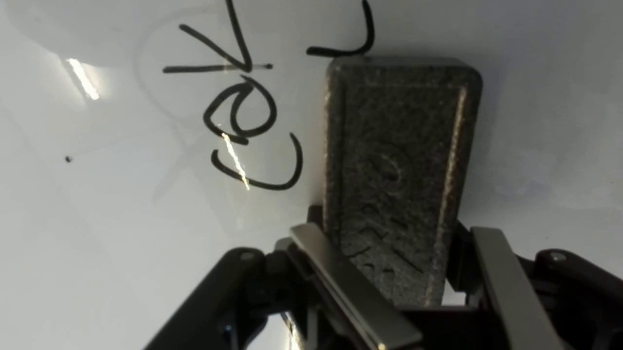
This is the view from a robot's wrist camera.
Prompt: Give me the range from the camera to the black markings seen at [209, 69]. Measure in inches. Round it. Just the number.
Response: 6

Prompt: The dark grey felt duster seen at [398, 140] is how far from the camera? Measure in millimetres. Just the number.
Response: 120

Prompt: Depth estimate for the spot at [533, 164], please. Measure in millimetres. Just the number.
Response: 159

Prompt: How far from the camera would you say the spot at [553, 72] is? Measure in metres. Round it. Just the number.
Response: 0.14

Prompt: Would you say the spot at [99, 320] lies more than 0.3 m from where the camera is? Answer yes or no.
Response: No.

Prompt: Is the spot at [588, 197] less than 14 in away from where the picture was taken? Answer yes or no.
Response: Yes.

